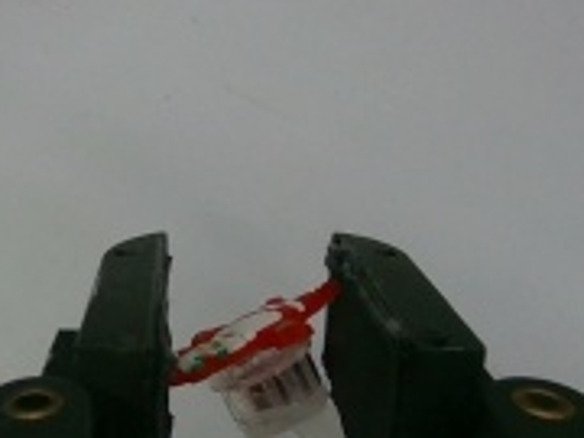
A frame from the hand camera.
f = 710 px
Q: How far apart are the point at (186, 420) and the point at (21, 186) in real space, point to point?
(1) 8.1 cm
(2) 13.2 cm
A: (1) 8.1 cm
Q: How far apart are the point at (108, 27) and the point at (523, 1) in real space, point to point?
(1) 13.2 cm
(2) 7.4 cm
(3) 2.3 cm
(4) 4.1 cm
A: (1) 13.2 cm
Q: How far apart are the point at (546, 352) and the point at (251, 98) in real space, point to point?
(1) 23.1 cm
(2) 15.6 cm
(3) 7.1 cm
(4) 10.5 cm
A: (4) 10.5 cm
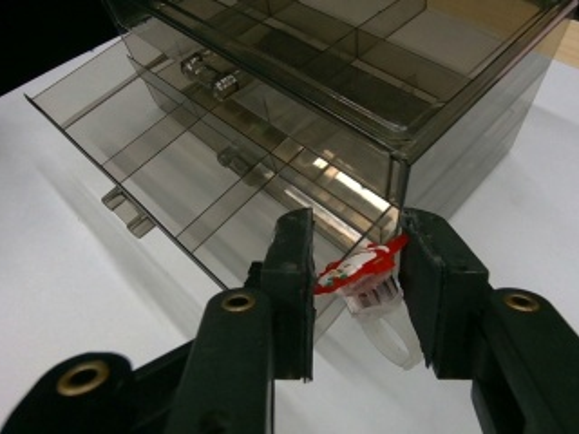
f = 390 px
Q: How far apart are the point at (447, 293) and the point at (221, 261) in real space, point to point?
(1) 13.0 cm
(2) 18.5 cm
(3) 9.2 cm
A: (2) 18.5 cm
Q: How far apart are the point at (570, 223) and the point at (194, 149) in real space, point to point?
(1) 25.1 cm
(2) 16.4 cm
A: (1) 25.1 cm
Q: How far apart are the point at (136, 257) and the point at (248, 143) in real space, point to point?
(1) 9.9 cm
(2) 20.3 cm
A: (1) 9.9 cm
